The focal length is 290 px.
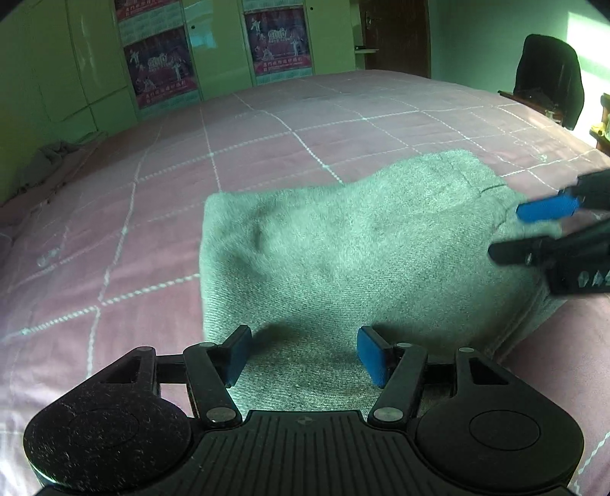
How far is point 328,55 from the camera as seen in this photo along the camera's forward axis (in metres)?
1.607

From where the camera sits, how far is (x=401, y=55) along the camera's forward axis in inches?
86.36

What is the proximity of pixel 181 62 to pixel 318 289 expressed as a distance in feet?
5.957

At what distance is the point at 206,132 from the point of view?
64.4 cm

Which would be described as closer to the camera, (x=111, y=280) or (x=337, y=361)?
(x=337, y=361)

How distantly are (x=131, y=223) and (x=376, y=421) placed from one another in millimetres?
422

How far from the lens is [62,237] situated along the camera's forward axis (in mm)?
380

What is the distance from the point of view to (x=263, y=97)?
2.848 ft

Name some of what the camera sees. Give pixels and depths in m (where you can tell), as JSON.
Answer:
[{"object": "dark chair", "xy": [549, 76]}, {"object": "pink bedspread", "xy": [152, 198], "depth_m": 0.413}]

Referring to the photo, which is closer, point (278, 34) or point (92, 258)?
point (92, 258)

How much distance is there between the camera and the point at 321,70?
1.665 metres

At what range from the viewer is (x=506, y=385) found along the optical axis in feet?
0.204

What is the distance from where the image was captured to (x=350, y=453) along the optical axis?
0.161 feet

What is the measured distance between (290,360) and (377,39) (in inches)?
115.59

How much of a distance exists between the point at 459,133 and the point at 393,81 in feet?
2.171

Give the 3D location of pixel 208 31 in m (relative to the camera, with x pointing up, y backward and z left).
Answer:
(1.402, -1.216, 0.583)

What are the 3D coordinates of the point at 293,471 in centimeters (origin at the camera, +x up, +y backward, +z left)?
(-4.0, -4.4, 0.2)

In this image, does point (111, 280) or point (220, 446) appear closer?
point (220, 446)
